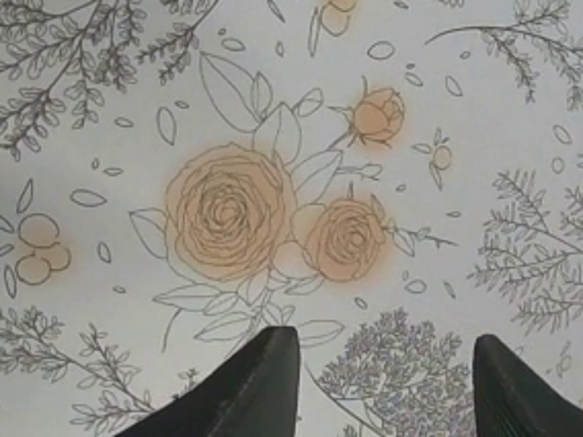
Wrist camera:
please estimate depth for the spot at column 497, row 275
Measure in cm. 28.6 centimetres
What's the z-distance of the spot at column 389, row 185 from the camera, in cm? 25.6 centimetres
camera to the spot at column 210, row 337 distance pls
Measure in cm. 23.5 centimetres
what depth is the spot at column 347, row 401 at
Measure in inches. 10.4 inches
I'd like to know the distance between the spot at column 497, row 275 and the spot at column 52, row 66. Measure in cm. 16.6 centimetres
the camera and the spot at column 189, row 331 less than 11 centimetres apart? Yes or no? No
